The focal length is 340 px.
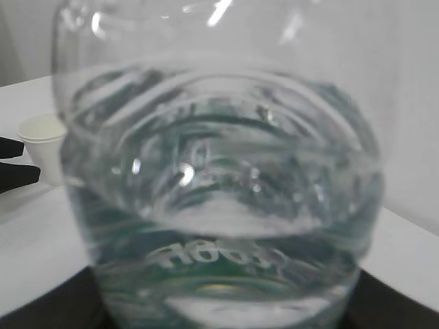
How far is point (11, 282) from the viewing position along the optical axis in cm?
36.1

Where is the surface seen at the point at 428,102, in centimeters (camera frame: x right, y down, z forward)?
(24.4, -5.9, 40.0)

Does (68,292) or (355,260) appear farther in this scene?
(355,260)

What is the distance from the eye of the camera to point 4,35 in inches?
37.99

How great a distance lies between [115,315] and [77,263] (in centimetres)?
35.9

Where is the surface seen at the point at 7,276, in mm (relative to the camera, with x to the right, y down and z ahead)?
(-230, 134, 366)

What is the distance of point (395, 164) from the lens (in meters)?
0.460

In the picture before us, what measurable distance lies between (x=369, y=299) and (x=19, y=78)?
116.0 cm

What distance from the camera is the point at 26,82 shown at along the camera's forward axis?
776 mm

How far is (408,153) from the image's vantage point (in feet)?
1.453

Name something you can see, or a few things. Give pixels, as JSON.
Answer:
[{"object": "bottle", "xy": [219, 206]}]

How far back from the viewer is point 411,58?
1.279 feet

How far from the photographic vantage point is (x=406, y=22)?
1.231 feet

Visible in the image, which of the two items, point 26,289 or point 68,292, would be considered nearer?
point 68,292

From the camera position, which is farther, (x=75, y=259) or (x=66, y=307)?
(x=75, y=259)

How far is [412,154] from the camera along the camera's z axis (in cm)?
44.0

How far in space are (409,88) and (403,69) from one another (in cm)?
2.5

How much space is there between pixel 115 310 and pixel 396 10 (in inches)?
16.59
